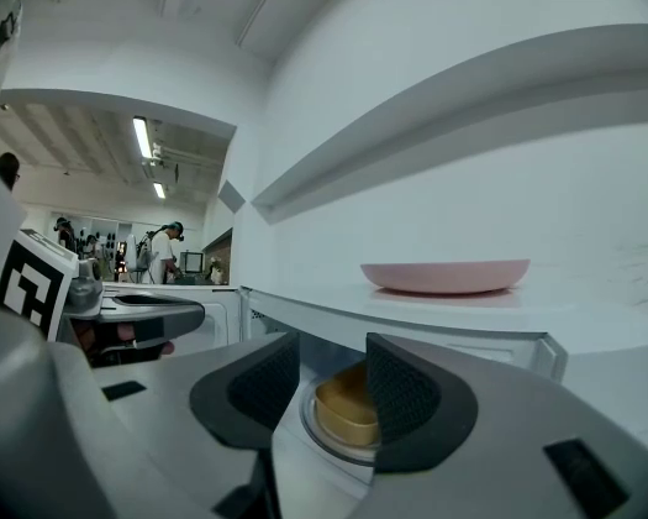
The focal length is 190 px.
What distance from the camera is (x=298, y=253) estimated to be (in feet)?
3.350

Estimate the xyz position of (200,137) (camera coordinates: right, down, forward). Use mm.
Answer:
(-2026, -1912, 2321)

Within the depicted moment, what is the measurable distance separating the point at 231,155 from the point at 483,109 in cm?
149.5

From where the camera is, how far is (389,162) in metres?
0.569

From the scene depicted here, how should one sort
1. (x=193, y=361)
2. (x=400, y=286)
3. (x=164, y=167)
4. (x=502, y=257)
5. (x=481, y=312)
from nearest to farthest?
(x=193, y=361) < (x=481, y=312) < (x=400, y=286) < (x=502, y=257) < (x=164, y=167)

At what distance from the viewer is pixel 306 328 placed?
0.183 meters

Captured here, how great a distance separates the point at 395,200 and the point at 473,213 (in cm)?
24.3

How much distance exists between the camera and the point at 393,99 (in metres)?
0.373

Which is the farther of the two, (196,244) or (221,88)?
(196,244)

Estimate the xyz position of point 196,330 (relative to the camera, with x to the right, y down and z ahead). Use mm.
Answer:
(-188, 108, 242)

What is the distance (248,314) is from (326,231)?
0.608 meters

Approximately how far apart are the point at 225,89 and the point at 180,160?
2.643 meters

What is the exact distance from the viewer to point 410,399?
0.067m

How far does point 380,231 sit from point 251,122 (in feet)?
4.829

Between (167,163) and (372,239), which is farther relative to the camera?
(167,163)

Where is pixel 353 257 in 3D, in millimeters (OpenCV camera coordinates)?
(113, -6, 707)

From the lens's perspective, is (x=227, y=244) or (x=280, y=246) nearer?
(x=280, y=246)

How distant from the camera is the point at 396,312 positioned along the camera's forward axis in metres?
0.131

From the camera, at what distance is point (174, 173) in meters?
3.290

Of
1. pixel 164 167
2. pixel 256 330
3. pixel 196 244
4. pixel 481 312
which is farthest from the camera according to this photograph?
pixel 196 244

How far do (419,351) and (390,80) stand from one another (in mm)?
616

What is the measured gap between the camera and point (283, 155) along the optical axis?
855 millimetres

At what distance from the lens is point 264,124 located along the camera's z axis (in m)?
1.190
